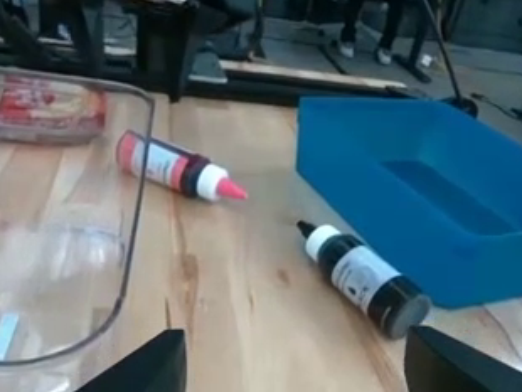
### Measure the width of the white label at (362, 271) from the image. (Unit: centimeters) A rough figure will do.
3 centimeters wide.

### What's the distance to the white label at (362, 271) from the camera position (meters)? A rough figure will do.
Maybe 0.36 meters.

